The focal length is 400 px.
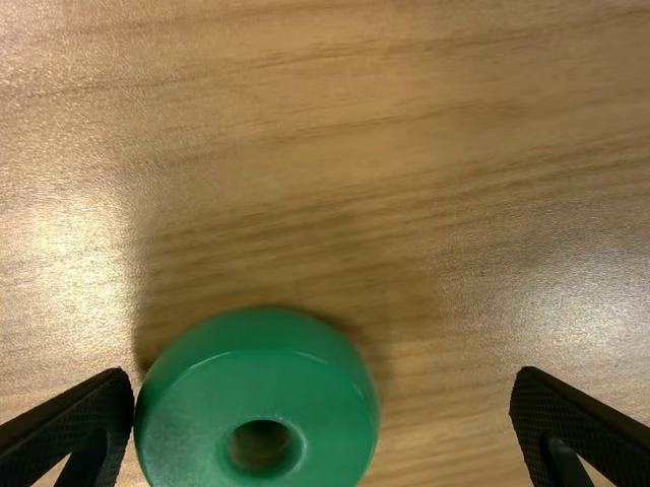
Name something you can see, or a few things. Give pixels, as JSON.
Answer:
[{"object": "dark green ring", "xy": [325, 407]}]

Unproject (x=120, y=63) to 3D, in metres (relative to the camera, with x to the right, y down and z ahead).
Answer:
(-0.041, -0.038, 0.081)

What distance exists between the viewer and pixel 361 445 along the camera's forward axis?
93mm

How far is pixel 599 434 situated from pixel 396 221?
2.26 inches

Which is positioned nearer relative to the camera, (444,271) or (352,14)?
(352,14)

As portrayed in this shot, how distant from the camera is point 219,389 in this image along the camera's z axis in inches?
3.30

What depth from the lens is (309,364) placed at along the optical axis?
0.279ft

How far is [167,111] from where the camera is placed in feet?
0.279

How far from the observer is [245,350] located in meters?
0.083

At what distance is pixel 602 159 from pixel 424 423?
0.088 meters

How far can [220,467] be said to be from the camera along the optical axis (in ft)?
0.295

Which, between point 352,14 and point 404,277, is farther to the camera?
point 404,277

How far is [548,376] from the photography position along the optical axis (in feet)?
0.272

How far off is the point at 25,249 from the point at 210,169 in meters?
0.047

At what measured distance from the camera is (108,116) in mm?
84

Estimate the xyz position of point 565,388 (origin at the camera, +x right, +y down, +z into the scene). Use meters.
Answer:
(0.049, 0.028, 0.077)

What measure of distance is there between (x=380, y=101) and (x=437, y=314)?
58 millimetres
